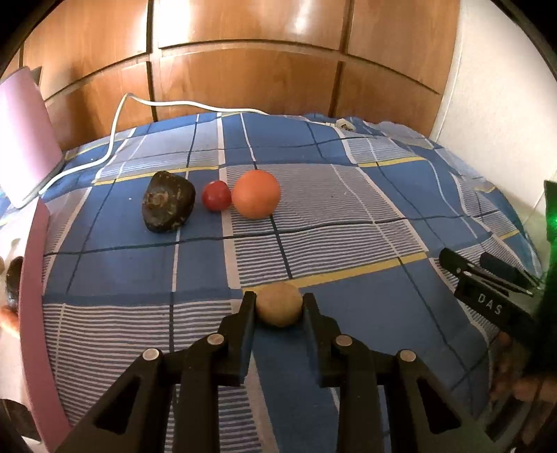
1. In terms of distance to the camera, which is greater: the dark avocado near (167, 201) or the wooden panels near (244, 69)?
the wooden panels
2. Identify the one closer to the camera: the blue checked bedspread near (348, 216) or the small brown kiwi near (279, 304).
the small brown kiwi
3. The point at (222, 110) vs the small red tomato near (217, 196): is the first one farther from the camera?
yep
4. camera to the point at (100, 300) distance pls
around 0.10 metres
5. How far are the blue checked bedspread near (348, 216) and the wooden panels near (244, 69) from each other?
around 0.36 metres
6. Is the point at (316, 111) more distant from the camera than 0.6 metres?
nope
